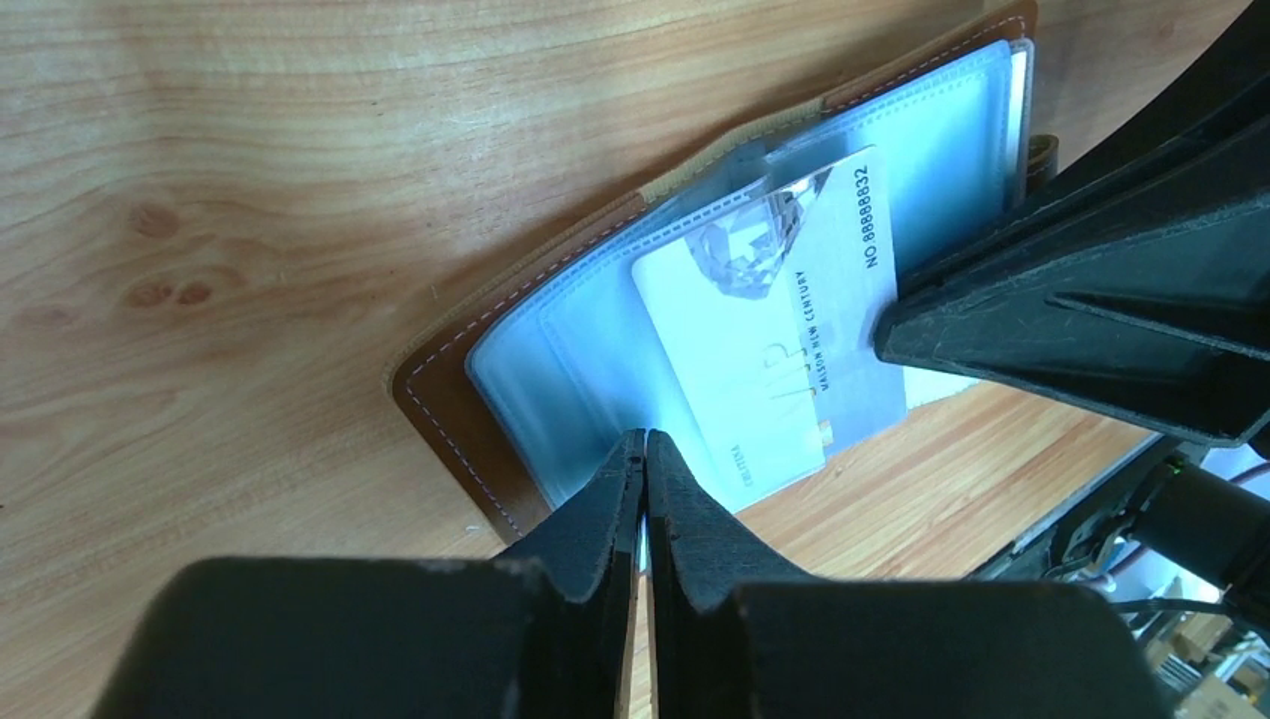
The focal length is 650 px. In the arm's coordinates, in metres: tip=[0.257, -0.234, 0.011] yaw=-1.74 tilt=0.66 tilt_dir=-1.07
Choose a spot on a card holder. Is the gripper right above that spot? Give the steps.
Card holder: at (438, 397)
Spot straight below the gripper: (625, 426)
Error right in the image ~ -0.043 m
Error up in the image ~ 0.024 m
Image right, in the arm's axes = (cos(yaw), sin(yaw)) = (cos(-1.74), sin(-1.74)) = (-0.168, -0.986)
Image up, in the arm's axes = (-sin(yaw), cos(yaw)) = (0.986, -0.168)
Move = error right * image right + error up * image up = -0.043 * (-0.168, -0.986) + 0.024 * (0.986, -0.168) = (0.031, 0.038) m
New position = tip + move = (0.257, -0.234) + (0.031, 0.038) = (0.288, -0.196) m
Length of the move = sqrt(0.031**2 + 0.038**2) = 0.049 m
Lined up (within 0.02 m)? 0.049 >= 0.02, so no
